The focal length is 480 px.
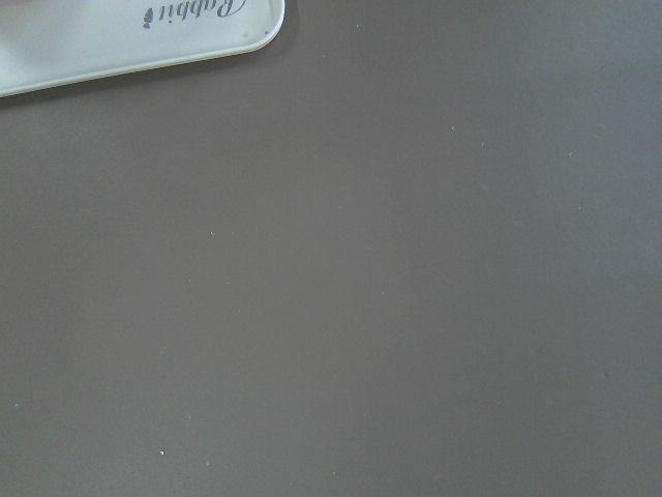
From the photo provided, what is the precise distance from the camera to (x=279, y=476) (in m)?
0.38

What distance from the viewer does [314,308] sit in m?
0.38

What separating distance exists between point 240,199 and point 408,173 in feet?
0.44

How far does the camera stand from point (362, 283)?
1.251 feet

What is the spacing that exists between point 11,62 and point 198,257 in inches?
8.49

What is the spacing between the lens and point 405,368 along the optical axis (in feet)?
1.25

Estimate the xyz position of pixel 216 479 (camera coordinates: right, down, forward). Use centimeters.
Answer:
(-9.1, 18.2, 38.3)

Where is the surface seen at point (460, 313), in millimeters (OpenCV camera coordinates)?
(102, 49, 379)

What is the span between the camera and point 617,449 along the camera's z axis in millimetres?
375

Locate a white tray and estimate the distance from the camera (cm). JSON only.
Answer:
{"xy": [134, 36], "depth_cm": 38.3}

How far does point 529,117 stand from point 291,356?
267mm

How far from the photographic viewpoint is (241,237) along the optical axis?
38.4 cm

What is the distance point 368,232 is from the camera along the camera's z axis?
38.2cm

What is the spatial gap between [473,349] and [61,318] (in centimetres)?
33.0

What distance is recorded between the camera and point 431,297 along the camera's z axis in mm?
380
